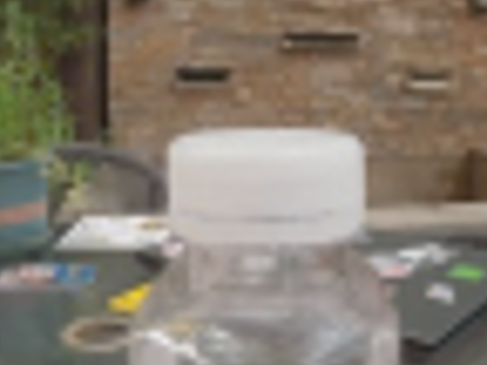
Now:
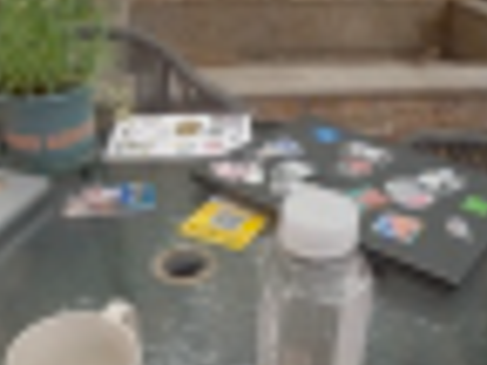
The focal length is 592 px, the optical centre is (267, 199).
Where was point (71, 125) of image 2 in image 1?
[17, 201]
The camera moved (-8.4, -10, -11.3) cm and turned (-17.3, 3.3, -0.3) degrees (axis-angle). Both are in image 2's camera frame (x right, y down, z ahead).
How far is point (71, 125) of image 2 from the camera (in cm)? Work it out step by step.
Match in image 1: (17, 201)
Lens distortion: too large to triangulate
Estimated depth ≈ 73.6 cm
